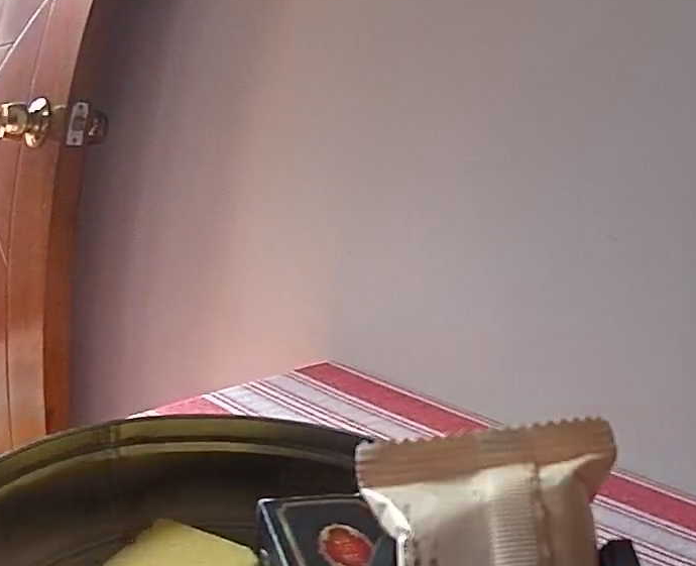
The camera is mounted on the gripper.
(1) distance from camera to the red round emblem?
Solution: 218 millimetres.
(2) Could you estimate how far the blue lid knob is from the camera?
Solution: Not found.
